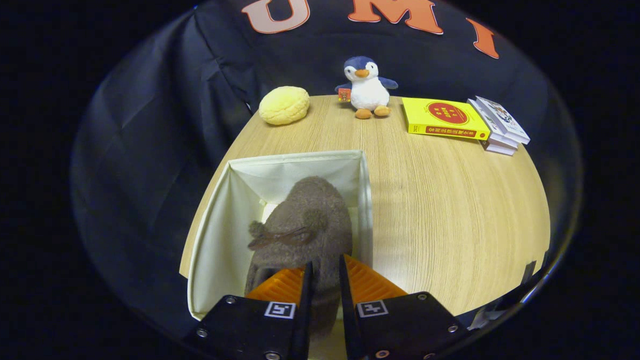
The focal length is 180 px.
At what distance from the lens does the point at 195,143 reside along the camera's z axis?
0.753 metres

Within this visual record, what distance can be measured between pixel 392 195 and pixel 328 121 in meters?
0.319

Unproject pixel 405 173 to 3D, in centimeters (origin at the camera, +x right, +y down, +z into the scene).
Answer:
(19.0, -1.9, 36.0)

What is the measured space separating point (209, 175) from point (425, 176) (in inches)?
38.61

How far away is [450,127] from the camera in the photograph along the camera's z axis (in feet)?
1.170

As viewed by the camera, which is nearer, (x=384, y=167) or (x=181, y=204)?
(x=384, y=167)

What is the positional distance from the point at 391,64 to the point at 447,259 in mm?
722

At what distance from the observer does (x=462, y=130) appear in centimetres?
34.7

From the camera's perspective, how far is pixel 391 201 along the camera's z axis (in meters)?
0.330

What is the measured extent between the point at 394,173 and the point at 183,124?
960mm

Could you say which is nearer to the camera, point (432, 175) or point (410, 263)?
point (410, 263)

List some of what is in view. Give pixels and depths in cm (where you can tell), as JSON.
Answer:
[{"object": "yellow book", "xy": [444, 118], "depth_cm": 37.7}, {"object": "cream fabric storage box", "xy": [217, 238], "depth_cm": 20.5}, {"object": "yellow bun-shaped cushion", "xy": [284, 105], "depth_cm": 46.2}, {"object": "brown fuzzy shoe", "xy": [304, 225]}, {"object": "plush penguin", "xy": [366, 89], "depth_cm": 43.3}]

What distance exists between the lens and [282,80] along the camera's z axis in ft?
2.356

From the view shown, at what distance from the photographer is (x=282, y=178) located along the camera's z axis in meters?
0.253

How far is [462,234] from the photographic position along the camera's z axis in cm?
24.8

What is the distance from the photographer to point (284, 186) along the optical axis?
0.269 m

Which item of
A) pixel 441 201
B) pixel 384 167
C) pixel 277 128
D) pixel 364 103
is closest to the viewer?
pixel 441 201

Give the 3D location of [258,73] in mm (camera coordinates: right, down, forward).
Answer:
(-320, -636, 705)
